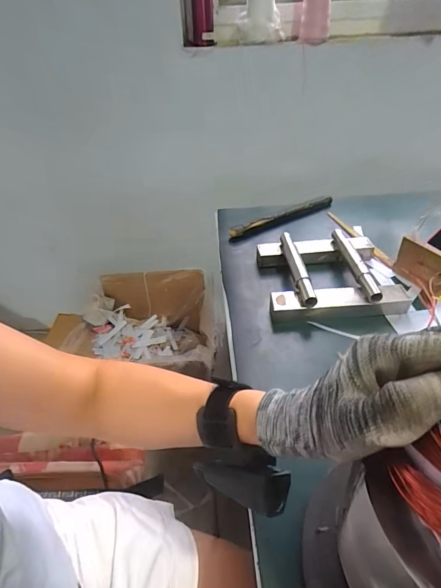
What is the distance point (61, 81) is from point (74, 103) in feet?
0.261

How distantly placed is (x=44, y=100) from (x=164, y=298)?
82.2cm

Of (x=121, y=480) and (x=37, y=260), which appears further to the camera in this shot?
(x=37, y=260)

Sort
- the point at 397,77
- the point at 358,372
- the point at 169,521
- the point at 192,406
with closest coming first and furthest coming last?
the point at 358,372
the point at 192,406
the point at 169,521
the point at 397,77

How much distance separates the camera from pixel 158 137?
1.353 meters

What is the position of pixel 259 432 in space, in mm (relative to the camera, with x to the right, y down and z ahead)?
(26, 93, 240)

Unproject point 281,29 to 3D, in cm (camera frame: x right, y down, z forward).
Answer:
(16.0, -69.0, 93.2)

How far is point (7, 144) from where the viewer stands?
145.5 cm

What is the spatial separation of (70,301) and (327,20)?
3.462 feet

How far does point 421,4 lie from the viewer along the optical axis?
3.156ft

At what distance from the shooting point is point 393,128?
1.416 meters

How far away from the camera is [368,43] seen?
1.015 metres

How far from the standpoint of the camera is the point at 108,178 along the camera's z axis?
1547 millimetres

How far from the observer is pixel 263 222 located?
2.298 feet

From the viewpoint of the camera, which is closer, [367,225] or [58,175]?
[367,225]

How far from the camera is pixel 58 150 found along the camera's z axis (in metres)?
1.460

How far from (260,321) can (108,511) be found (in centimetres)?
32.7

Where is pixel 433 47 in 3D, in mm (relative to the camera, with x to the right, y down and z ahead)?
(664, -767, 1111)

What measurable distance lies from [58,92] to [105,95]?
20.1 cm

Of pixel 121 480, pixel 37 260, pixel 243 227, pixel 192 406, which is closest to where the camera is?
pixel 192 406

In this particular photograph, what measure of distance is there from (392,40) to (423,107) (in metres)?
0.402

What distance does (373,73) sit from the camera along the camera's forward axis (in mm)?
1149

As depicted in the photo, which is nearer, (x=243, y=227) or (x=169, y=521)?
(x=169, y=521)
